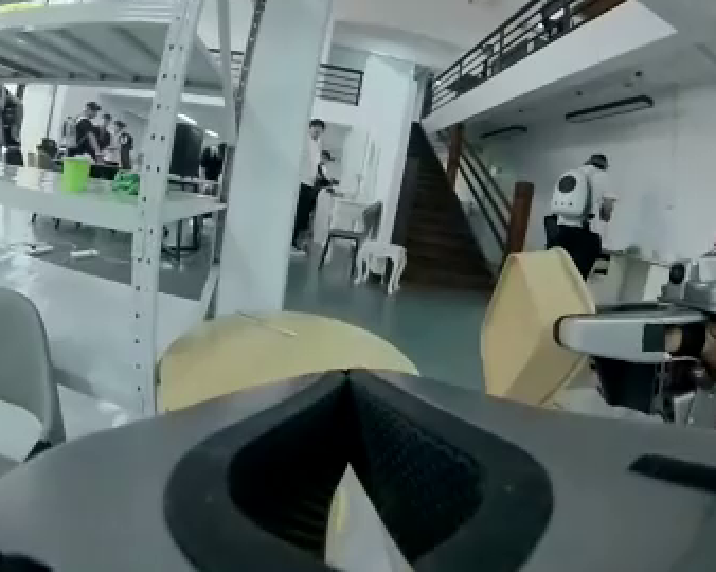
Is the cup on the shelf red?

No, it's bright green

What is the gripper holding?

Nothing that can be seen

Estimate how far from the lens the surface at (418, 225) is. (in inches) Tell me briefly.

163.0 inches, roughly.

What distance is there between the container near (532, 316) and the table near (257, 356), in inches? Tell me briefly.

~25.6 inches

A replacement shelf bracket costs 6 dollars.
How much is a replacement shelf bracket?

A replacement shelf bracket costs 6 dollars.

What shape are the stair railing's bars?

They are long and straight.

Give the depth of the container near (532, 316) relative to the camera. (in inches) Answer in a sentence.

It's 10.0 inches away.

